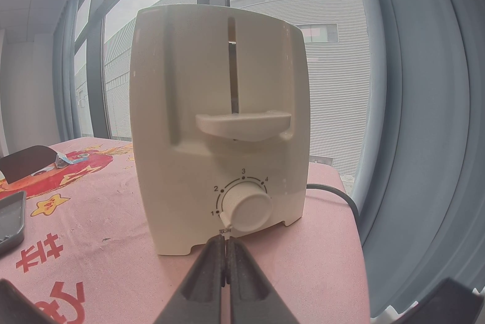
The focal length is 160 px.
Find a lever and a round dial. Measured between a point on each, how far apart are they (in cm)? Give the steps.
Lever: pixel (242, 125), depth ≈ 7.1 cm
Round dial: pixel (246, 210), depth ≈ 9.0 cm
Gap in the image plane ≈ 4.5 cm
Depth gap = 9.0 - 7.1 = 1.9 cm
Distance = √(gap in the image plane² + depth gap²) = √(4.5² + 1.9²) = 4.9 cm
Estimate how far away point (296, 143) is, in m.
0.111
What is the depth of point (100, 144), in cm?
50.3
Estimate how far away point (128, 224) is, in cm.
13.2
